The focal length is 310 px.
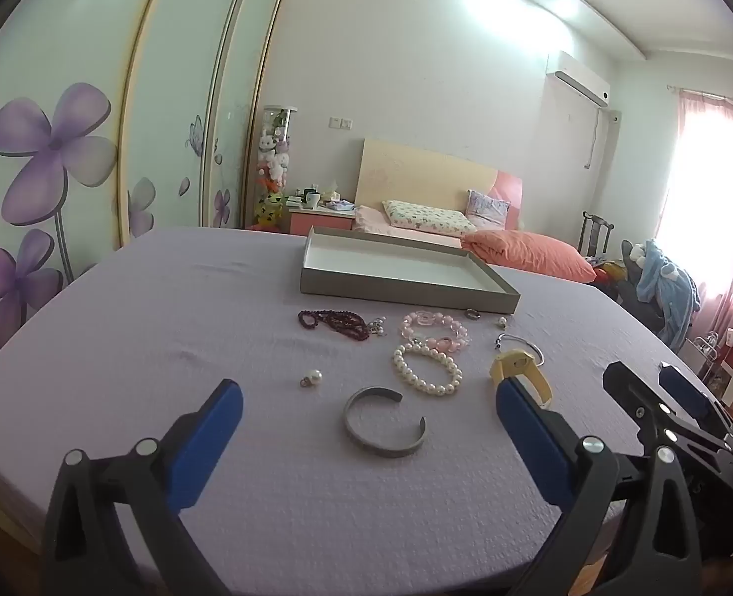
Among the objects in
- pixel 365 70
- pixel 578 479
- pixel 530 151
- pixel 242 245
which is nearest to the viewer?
pixel 578 479

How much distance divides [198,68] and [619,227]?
3.62 meters

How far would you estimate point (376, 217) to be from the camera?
7.059 ft

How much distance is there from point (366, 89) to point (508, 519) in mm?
2572

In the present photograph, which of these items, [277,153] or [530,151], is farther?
[530,151]

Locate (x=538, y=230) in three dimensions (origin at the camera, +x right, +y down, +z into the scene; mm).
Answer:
(1777, -696, 2760)

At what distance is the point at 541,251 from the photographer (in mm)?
1422

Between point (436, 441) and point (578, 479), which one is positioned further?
point (436, 441)

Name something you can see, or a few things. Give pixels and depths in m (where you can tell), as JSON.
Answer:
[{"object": "grey tray", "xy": [401, 288], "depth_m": 0.403}, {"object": "grey cuff bangle", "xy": [385, 422]}]

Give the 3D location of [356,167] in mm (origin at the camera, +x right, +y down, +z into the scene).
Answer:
(-86, -1043, 2284)

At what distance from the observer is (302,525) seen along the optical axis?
141 millimetres

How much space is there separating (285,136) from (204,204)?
0.88 metres

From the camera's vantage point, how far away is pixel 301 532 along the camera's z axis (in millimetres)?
137

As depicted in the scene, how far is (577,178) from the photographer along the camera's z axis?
2.54 meters

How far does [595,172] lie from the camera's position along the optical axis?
98.99 inches

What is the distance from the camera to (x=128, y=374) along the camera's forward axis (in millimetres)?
204

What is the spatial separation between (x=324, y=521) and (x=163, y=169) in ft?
4.21

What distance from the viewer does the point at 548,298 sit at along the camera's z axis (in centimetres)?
55.6
